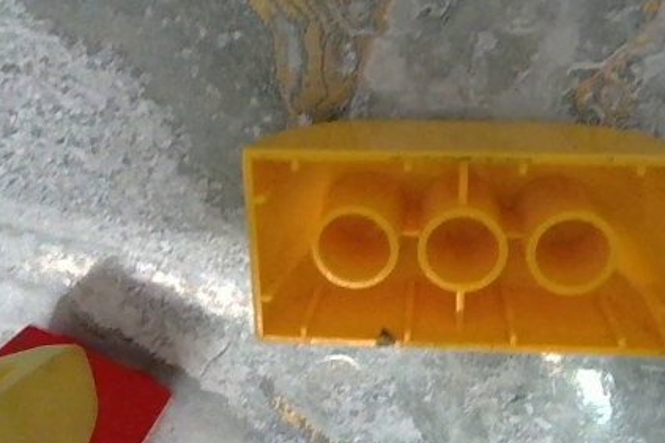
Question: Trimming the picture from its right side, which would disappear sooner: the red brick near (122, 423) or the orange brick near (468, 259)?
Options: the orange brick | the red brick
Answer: the orange brick

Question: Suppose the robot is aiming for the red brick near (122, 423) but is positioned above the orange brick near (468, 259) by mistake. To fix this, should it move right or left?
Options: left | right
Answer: left

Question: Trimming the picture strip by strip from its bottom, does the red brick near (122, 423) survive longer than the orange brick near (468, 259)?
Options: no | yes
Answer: no

